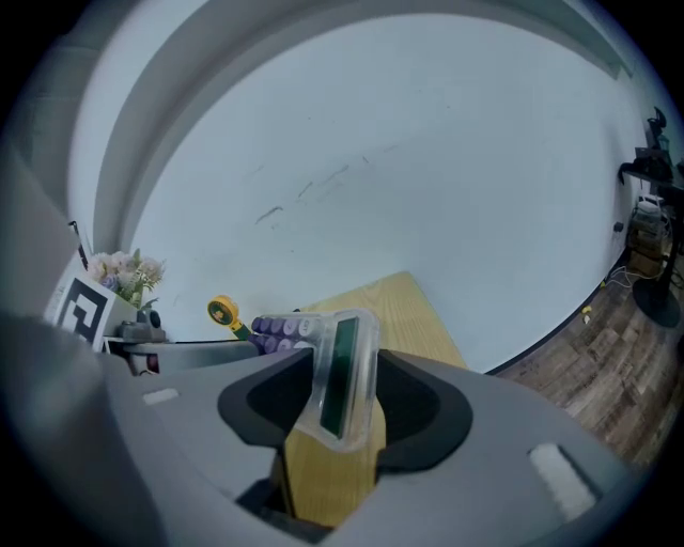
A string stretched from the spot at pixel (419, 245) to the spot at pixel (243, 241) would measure 41.3 cm.
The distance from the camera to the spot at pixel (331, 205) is 31.3 cm.
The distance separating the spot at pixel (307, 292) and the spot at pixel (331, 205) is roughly 21.3 cm.
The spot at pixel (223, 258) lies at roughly 38.2 cm from the camera.
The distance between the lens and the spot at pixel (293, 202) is 31.6 cm.
